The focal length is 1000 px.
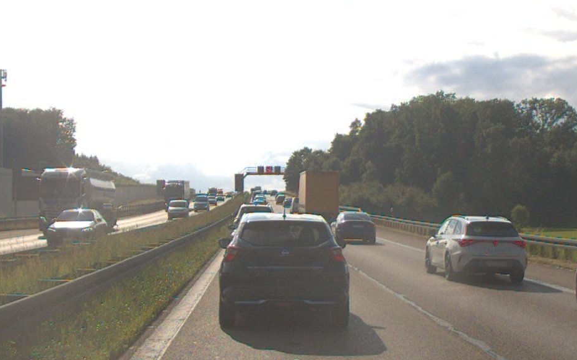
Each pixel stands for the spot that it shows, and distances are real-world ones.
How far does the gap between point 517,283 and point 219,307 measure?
875 cm

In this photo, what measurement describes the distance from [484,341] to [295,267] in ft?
8.45

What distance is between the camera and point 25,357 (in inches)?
330

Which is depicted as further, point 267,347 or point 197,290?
point 197,290

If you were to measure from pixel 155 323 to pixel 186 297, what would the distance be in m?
3.99

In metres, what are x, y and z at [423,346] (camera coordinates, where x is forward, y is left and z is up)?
(11.43, -1.55, -1.83)

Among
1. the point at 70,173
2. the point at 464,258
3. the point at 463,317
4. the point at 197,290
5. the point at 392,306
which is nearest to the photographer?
the point at 463,317

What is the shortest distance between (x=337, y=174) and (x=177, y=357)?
66229mm

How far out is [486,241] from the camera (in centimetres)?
2188

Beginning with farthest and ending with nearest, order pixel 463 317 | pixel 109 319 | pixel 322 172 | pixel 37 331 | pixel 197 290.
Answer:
pixel 322 172, pixel 197 290, pixel 463 317, pixel 109 319, pixel 37 331

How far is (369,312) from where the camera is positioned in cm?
1524

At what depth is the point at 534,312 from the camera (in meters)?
15.7

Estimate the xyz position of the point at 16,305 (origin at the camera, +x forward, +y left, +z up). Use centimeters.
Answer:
(942, 256, -113)

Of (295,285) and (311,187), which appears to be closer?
(295,285)

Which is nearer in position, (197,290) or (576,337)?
(576,337)

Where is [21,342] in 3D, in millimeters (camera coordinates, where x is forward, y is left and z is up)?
(8932, 2379, -1387)

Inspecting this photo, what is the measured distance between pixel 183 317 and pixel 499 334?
456 centimetres

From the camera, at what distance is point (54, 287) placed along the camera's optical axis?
10846 mm

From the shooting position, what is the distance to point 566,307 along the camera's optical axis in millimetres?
16665

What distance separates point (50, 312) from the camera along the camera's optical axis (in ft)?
31.8

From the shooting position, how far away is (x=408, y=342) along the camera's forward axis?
1188cm

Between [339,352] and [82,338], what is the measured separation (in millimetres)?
2928

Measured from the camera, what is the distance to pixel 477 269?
71.7ft
